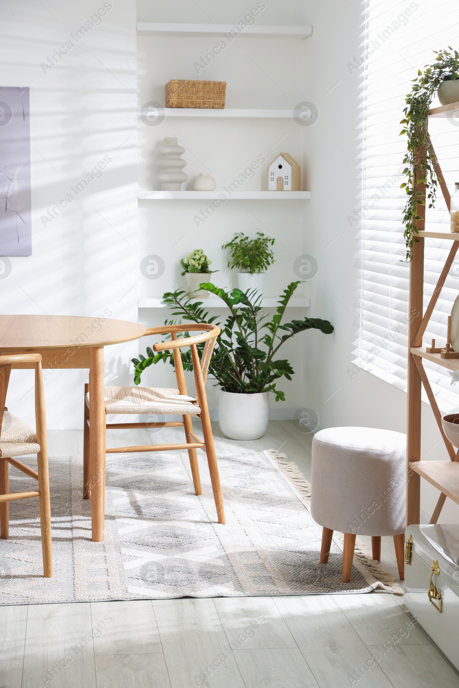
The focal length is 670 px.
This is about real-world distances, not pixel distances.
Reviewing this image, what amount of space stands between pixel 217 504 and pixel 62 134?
2.40 metres

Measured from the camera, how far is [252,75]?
4.28m

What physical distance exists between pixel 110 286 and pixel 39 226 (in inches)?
21.2

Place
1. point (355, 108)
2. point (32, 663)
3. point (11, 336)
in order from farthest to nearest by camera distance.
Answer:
point (355, 108)
point (11, 336)
point (32, 663)

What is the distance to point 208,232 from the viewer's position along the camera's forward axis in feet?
14.3

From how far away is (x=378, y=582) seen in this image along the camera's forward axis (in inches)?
88.6

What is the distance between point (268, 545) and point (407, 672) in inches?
33.1

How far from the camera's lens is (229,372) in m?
3.96

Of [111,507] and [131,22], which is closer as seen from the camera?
[111,507]

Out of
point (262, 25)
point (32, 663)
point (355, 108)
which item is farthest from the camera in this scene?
point (262, 25)

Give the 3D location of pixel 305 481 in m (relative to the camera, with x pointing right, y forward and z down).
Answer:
(0.37, 3.27, 0.67)

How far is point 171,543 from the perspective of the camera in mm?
2572

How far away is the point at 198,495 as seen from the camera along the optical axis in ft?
10.1

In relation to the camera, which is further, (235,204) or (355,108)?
(235,204)

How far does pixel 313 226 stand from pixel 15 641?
9.88ft

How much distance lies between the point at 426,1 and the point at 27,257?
252 cm

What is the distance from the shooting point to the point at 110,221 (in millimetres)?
4027

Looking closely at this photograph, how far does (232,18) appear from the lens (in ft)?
13.8

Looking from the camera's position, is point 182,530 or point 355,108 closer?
point 182,530

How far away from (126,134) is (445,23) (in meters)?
2.06

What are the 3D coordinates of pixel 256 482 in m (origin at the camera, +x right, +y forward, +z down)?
(0.13, 3.26, 0.68)

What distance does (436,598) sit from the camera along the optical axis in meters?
1.87

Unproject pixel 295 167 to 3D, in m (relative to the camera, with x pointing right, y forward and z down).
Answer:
(0.42, 4.27, -1.13)
